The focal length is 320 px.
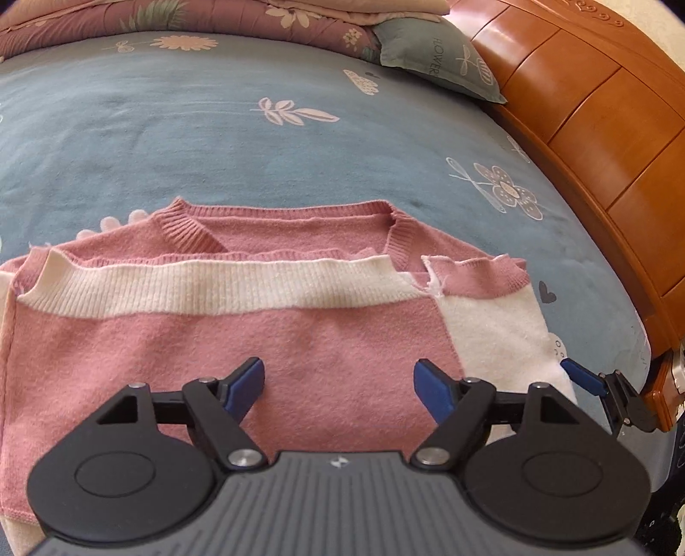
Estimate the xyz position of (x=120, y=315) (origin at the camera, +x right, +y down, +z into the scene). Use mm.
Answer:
(-120, 15, 146)

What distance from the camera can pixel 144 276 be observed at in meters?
0.16

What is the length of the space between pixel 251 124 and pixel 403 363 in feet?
1.02

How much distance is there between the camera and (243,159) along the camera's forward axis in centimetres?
29.1

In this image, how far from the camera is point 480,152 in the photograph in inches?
21.98

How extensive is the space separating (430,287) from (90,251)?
0.25 m

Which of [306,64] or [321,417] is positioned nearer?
[321,417]

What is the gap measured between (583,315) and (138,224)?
530 millimetres

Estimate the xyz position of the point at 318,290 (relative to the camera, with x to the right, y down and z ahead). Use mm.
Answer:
(-13, 1, 199)

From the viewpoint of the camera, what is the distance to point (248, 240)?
229mm

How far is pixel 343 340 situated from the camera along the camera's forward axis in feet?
0.63

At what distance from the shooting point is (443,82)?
71.6 centimetres

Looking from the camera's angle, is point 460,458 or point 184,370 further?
point 184,370

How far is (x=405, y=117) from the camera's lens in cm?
50.6

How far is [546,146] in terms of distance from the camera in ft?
2.21

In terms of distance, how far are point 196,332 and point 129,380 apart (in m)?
0.05

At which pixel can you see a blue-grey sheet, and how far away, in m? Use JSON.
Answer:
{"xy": [214, 141], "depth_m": 0.292}

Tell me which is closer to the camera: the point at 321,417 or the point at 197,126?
the point at 321,417
